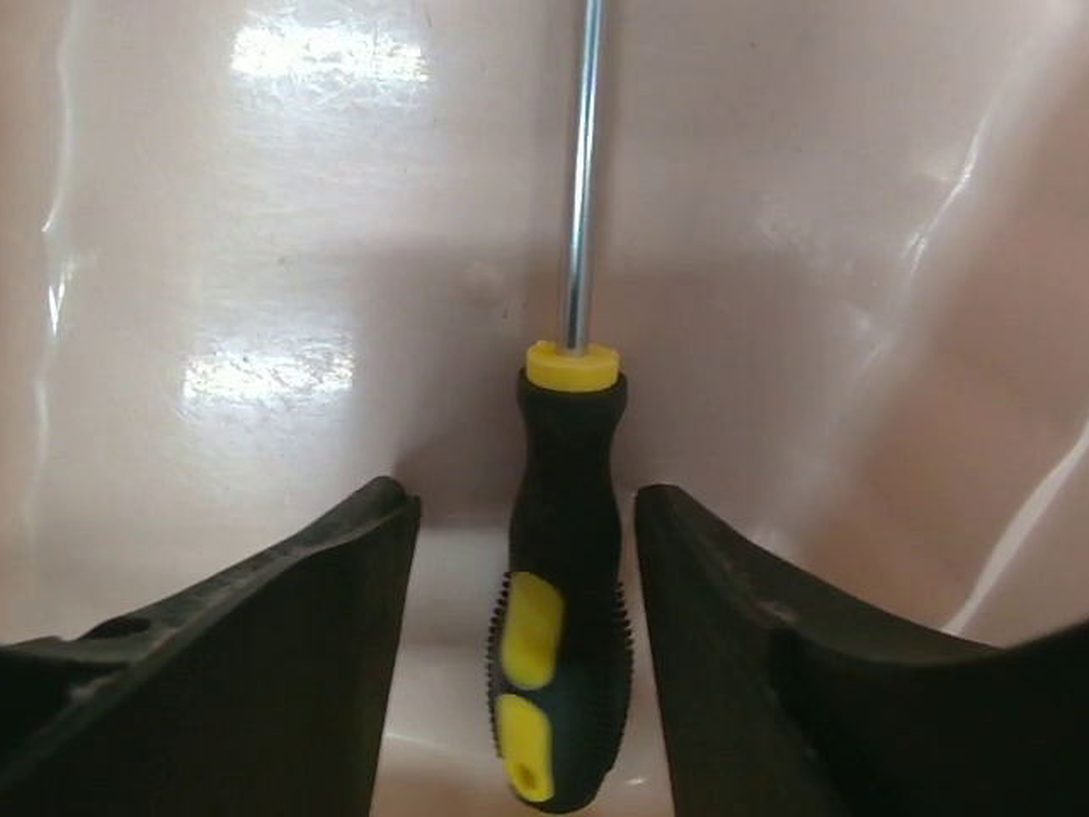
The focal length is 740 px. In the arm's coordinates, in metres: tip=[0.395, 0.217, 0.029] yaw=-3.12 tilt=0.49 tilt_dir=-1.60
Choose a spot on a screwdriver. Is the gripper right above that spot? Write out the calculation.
Screwdriver: pixel (560, 642)
Where the gripper would land: (524, 495)
Error right in the image ≈ 0.007 m
Error up in the image ≈ -0.019 m
Image right, in the arm's axes = (cos(yaw), sin(yaw)) = (cos(-3.12), sin(-3.12)) = (-1.000, -0.022)
Image up, in the arm's axes = (-sin(yaw), cos(yaw)) = (0.022, -1.000)
Move = error right × image right + error up × image up = 0.007 × (-1.000, -0.022) + (-0.019) × (0.022, -1.000) = (-0.007, 0.019) m
New position = tip + move = (0.395, 0.217) + (-0.007, 0.019) = (0.388, 0.236) m
Length of the move = √((-0.007)² + 0.019²) = 0.02025 m
Lined up (within 0.02 m)? 0.02025 ≥ 0.02, so no
